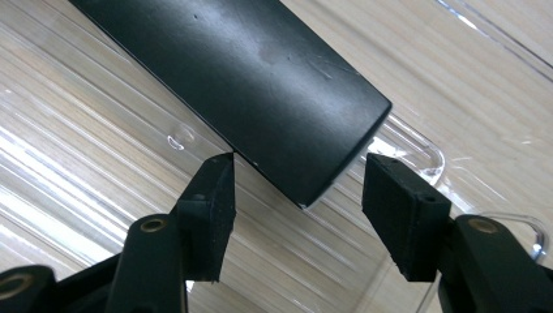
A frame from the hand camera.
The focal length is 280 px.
**Question:** Hey, which is nearer the camera, the point at (x=215, y=227) or the point at (x=501, y=154)?
1. the point at (x=215, y=227)
2. the point at (x=501, y=154)
**Answer:** 1.

**Question:** Compared with the point at (x=63, y=174), is the point at (x=420, y=76) farther from the camera?
1. No
2. Yes
**Answer:** 2.

**Question:** How far back from the lens is the point at (x=124, y=184)?
1. 91.7cm
2. 49.1cm
3. 14.1cm
4. 26.3cm
**Answer:** 3.

**Question:** So is the point at (x=350, y=50) further from the camera than 20cm, would you say?
1. No
2. Yes
**Answer:** 1.

